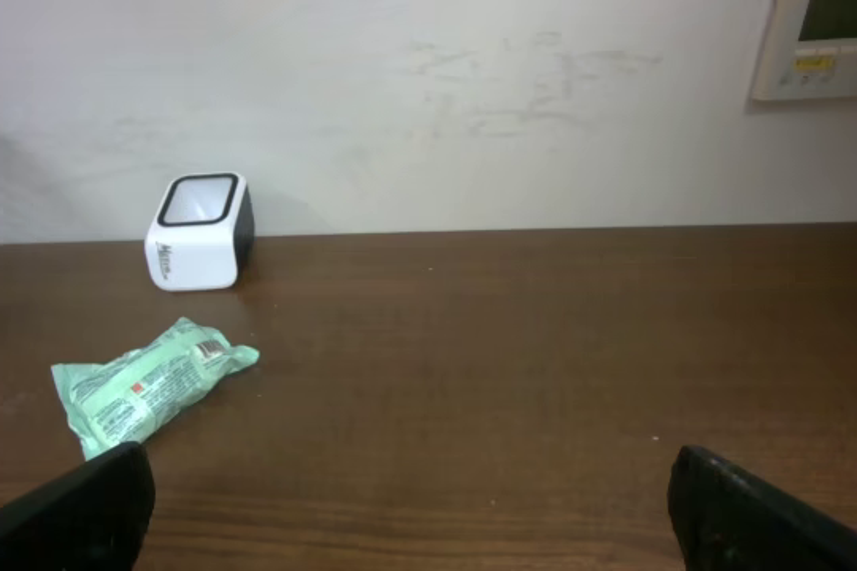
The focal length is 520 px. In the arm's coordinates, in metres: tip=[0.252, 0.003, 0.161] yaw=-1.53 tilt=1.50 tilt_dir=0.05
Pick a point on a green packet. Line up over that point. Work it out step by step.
Green packet: at (153, 381)
Going straight down, the gripper lands: below the image
Error right in the image ≈ -0.166 m
Error up in the image ≈ 0.184 m
Image right, in the arm's axes = (cos(yaw), sin(yaw)) = (cos(-1.53), sin(-1.53)) = (0.041, -0.999)
Image up, in the arm's axes = (-sin(yaw), cos(yaw)) = (0.999, 0.041)
Move = error right × image right + error up × image up = -0.166 × (0.041, -0.999) + 0.184 × (0.999, 0.041) = (0.177, 0.173) m
New position = tip + move = (0.252, 0.003) + (0.177, 0.173) = (0.429, 0.176) m
Distance to move = √(0.177² + 0.173²) = 0.248 m
Lined up already (within 0.02 m)? 0.248 ≥ 0.02, so no
